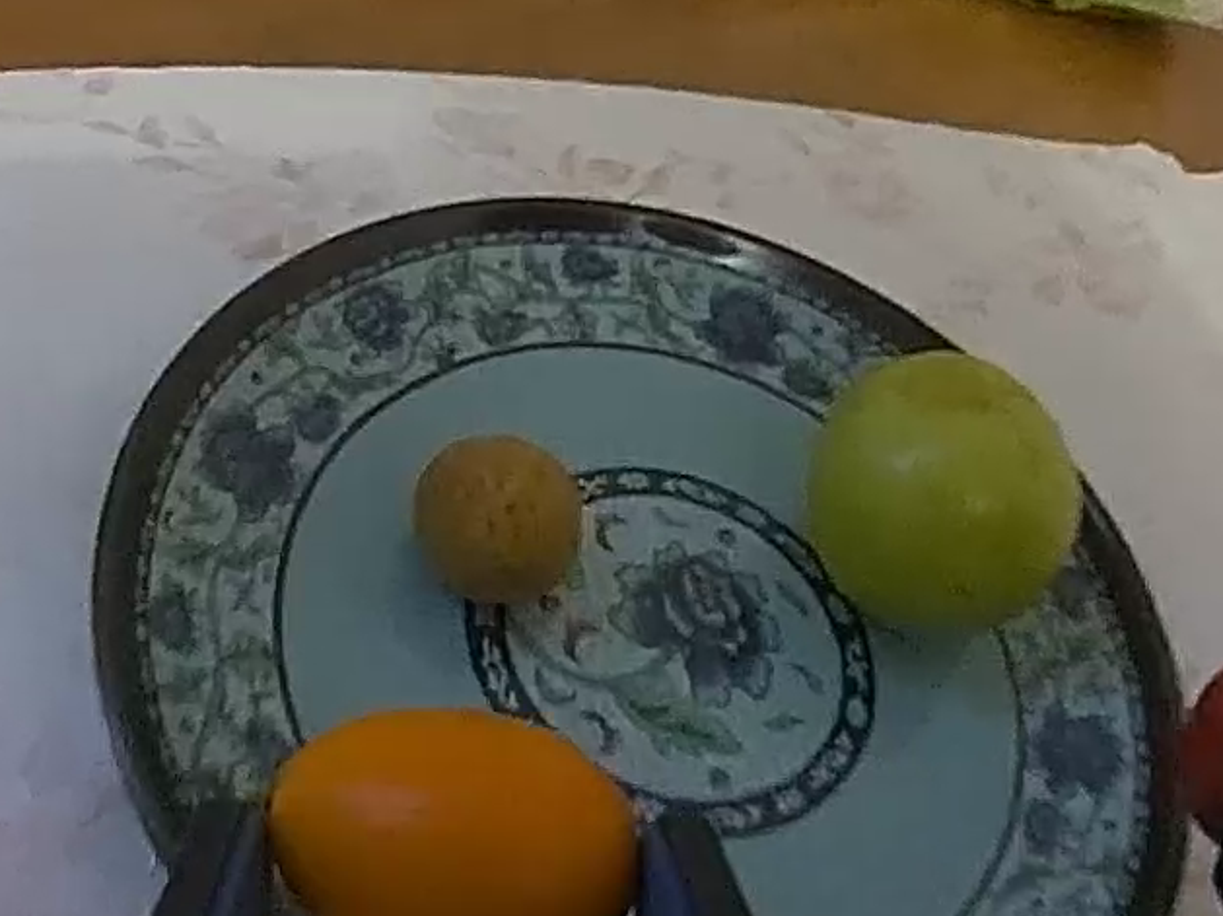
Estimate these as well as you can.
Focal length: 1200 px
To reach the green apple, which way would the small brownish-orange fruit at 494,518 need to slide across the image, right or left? right
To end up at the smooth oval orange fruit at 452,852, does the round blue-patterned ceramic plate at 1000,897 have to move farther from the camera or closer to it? closer
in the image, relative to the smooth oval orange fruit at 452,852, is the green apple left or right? right
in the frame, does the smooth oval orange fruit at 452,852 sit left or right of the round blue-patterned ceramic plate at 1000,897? left
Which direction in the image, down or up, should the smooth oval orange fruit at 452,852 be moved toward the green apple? up
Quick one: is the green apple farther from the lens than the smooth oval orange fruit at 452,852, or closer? farther
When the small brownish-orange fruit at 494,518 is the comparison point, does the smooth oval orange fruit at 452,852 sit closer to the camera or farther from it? closer
